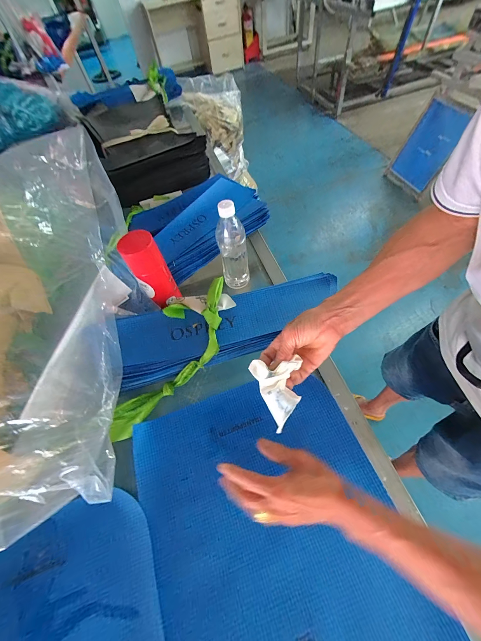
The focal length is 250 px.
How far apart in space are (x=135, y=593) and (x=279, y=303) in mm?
487

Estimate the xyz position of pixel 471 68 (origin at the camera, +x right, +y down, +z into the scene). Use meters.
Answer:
(1.120, -1.224, 1.204)

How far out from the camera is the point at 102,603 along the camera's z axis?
0.335 m

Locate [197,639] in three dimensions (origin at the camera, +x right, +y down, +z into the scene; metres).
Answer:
(-0.054, 0.402, 0.312)

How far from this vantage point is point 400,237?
13.41 inches

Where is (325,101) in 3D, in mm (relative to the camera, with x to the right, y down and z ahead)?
(672, -1734, 1963)

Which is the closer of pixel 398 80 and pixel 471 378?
pixel 471 378

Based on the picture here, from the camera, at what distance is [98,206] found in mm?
522

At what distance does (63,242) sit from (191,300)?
31.1 cm

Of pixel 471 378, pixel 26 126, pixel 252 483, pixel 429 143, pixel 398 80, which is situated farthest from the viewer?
pixel 398 80

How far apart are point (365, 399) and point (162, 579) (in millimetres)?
874

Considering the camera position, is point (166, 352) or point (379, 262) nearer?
point (379, 262)

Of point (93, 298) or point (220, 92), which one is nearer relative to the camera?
point (93, 298)

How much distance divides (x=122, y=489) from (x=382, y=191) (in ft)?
6.363

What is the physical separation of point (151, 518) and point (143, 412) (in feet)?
0.512

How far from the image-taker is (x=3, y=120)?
3.380ft

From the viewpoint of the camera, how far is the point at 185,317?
46.7 centimetres

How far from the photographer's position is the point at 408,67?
1.822 metres

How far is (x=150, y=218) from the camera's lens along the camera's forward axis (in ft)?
2.345

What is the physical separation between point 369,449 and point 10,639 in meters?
0.553

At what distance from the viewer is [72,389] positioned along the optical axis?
37.3 cm

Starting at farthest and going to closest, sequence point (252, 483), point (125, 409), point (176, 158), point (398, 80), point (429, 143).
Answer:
point (398, 80) > point (429, 143) > point (176, 158) > point (125, 409) > point (252, 483)

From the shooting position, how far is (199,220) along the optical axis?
0.667 meters
